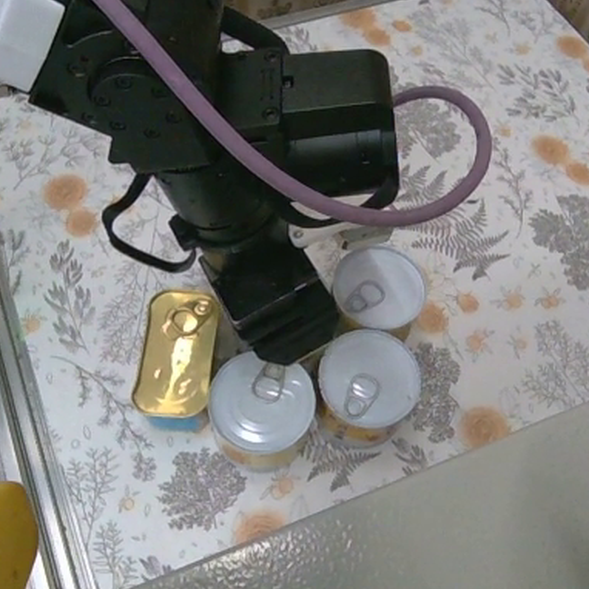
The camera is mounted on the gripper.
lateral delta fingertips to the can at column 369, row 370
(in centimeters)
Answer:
right: 3.2
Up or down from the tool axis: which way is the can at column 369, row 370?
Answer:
down
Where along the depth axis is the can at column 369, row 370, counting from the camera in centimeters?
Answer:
44.0
